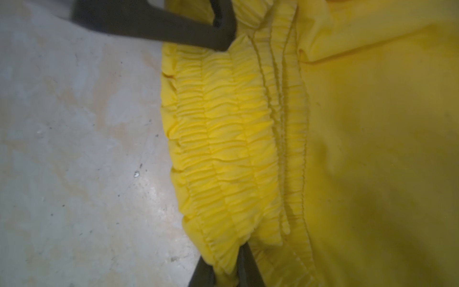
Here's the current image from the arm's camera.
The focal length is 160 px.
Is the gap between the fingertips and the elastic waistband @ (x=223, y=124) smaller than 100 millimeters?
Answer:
yep
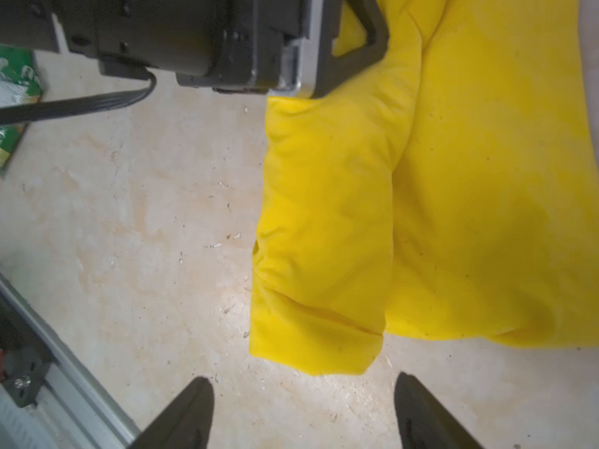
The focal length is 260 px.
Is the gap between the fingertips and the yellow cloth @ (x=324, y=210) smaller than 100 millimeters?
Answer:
yep
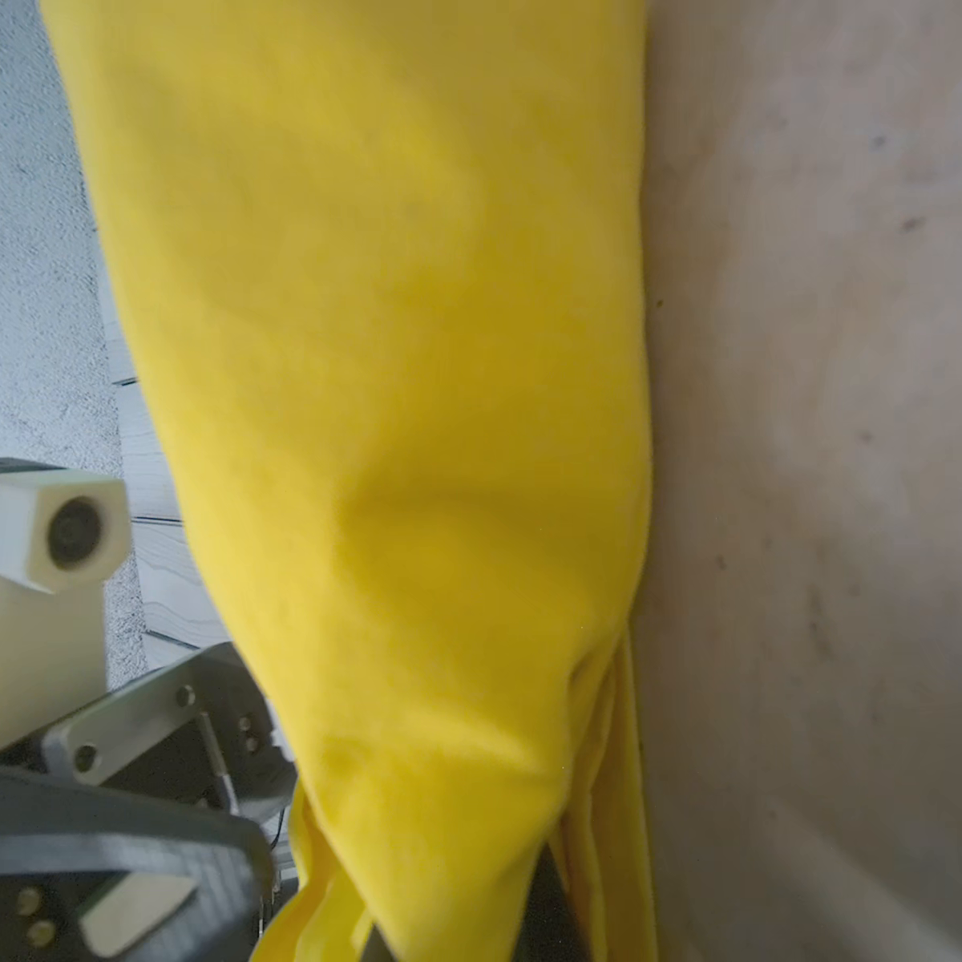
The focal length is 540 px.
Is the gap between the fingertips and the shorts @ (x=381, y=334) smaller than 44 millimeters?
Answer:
nope
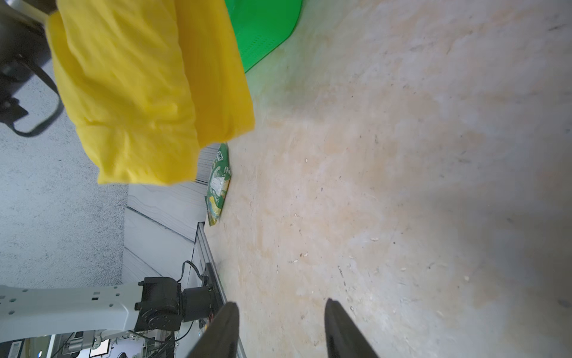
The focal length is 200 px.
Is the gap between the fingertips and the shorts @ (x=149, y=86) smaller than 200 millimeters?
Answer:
yep
